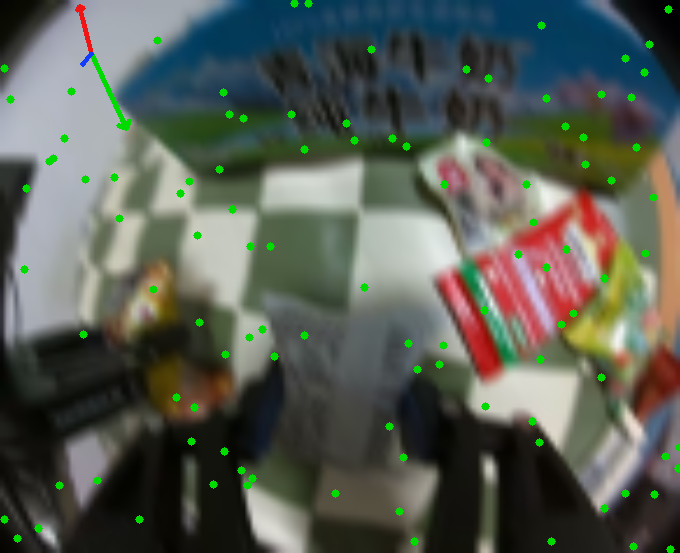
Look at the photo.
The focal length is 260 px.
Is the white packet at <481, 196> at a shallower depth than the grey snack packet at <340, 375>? nope
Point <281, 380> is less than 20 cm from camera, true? yep
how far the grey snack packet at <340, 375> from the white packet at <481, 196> 10.6 cm
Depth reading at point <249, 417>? 6.8 cm
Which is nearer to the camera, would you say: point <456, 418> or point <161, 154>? point <456, 418>
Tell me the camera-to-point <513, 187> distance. 10.5 cm
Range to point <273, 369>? 9.4 cm
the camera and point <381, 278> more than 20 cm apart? nope
